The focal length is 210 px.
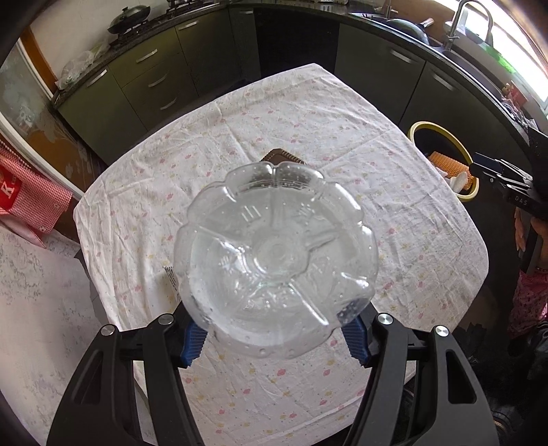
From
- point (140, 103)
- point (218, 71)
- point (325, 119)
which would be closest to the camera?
point (325, 119)

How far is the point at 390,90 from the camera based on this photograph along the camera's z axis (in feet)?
2.13

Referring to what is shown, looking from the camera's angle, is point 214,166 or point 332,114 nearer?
point 214,166

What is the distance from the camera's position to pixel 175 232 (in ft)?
0.89

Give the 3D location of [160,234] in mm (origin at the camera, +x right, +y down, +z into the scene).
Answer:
(-159, 11, 273)

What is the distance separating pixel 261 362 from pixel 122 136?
1.56 m

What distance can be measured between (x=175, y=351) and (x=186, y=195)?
0.869 feet

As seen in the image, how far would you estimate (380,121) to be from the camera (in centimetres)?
33.0

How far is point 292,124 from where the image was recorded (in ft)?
1.09

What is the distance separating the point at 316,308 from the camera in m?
0.07

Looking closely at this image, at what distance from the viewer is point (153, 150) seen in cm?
30.8

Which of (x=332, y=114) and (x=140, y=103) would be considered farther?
(x=140, y=103)

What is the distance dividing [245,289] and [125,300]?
278mm

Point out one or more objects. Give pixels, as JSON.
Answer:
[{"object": "clear plastic water bottle", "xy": [275, 259]}]

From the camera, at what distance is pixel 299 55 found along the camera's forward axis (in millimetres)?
860

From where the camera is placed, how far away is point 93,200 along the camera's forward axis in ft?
0.93

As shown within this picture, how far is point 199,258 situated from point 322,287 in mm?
45

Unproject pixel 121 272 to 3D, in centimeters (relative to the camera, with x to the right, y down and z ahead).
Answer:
(-22.7, 6.9, 25.4)
